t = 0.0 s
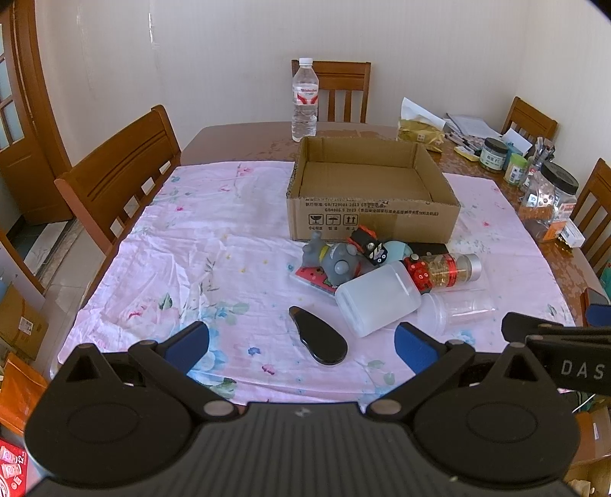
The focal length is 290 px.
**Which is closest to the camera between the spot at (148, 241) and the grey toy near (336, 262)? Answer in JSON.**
{"result": "grey toy near (336, 262)"}

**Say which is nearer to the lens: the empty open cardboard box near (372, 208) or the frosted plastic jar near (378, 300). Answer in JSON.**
{"result": "frosted plastic jar"}

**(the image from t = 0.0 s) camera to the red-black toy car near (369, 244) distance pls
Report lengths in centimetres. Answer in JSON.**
{"result_cm": 33.8}

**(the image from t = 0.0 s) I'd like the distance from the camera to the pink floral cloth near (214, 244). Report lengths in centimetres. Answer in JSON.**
{"result_cm": 41.2}

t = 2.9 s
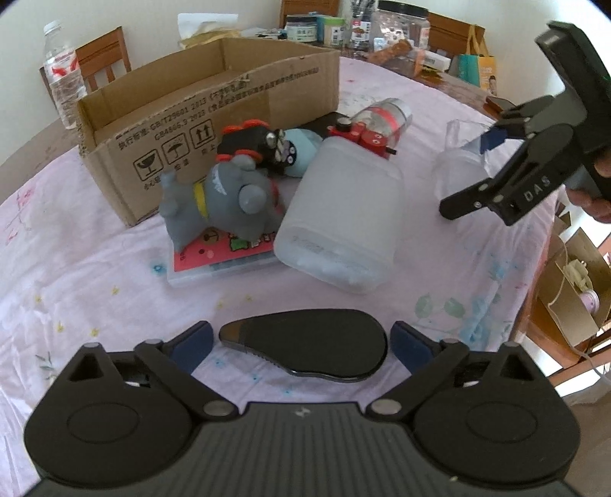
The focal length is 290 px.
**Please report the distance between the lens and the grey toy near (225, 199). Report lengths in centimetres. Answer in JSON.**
{"result_cm": 14.8}

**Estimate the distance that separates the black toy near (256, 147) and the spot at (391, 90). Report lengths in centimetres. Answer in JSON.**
{"result_cm": 29.4}

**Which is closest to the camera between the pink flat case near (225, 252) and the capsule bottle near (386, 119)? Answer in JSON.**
{"result": "pink flat case"}

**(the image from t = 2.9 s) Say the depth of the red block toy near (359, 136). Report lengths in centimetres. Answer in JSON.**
{"result_cm": 18.0}

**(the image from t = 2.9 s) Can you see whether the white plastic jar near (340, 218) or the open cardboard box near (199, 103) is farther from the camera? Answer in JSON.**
{"result": "open cardboard box"}

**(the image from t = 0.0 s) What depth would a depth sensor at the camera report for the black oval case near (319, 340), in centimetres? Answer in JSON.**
{"result_cm": 29.5}

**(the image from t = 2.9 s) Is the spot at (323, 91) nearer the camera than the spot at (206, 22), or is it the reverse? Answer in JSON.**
{"result": "spot at (323, 91)"}

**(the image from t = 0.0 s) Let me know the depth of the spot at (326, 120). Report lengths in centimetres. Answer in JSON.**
{"result_cm": 133.4}

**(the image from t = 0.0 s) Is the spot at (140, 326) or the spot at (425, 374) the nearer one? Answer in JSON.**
{"result": "spot at (425, 374)"}

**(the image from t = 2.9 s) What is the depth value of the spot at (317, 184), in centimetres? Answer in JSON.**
{"result_cm": 14.8}

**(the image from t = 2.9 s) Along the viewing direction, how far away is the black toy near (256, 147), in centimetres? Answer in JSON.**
{"result_cm": 17.0}

